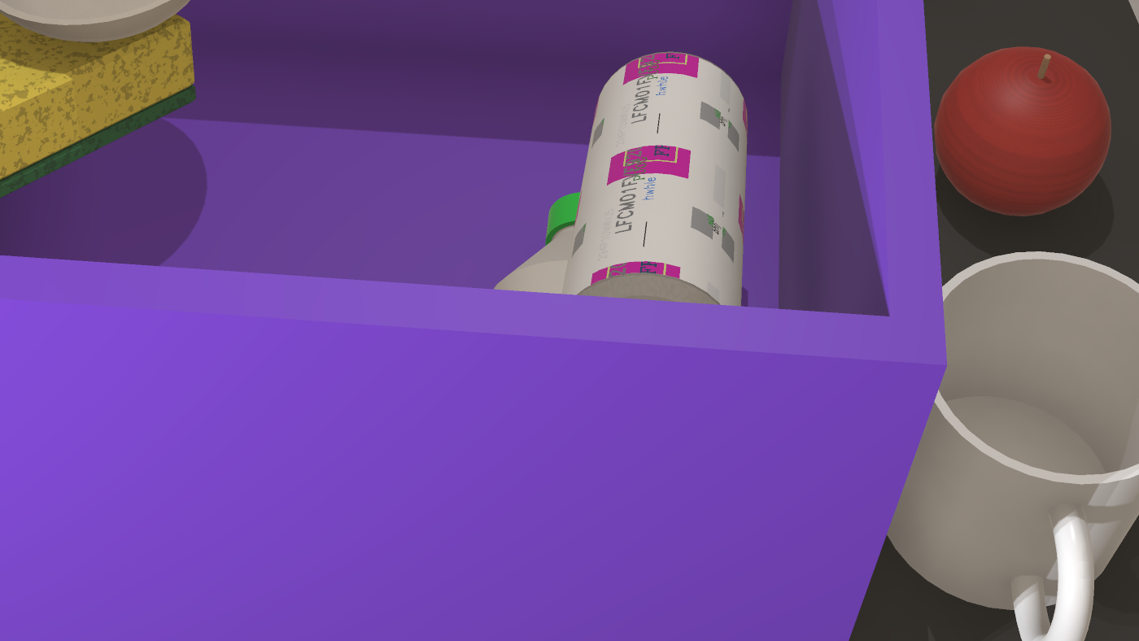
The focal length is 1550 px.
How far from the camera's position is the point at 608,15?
0.630m

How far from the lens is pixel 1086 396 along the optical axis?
0.532 meters

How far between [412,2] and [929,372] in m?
0.379

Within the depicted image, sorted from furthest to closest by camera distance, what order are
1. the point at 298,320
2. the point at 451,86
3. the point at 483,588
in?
the point at 451,86 > the point at 483,588 > the point at 298,320

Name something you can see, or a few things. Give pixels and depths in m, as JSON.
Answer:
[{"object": "can", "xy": [663, 186], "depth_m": 0.462}]

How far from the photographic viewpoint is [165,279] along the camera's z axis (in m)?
0.318

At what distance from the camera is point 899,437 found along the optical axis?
0.328m

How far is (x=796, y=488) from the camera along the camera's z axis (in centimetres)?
35.0

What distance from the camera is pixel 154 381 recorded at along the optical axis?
0.336 metres

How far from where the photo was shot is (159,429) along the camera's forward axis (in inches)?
13.88

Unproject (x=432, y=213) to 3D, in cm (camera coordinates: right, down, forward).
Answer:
(-5.4, -4.2, 60.7)

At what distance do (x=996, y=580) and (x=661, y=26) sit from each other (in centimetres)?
26.3

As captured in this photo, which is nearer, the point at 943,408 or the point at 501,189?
the point at 943,408

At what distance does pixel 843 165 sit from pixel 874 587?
173 mm

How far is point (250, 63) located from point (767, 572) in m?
0.367

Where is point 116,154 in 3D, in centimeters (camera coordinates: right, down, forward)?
(-18.2, -6.7, 62.4)

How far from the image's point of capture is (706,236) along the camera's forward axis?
0.450 metres

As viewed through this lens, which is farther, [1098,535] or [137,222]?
[137,222]
